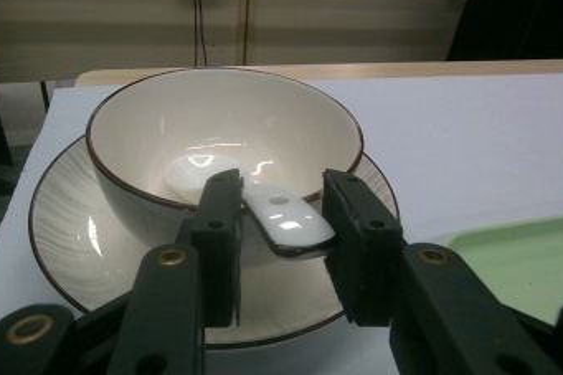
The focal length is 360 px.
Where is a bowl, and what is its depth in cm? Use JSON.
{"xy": [246, 114], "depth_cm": 20.7}
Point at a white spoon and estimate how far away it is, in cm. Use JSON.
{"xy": [298, 230], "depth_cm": 8.5}
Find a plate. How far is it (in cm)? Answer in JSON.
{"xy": [88, 251], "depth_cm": 17.1}
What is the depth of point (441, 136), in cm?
30.6
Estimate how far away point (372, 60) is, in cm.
161.6
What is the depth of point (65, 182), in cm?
18.7
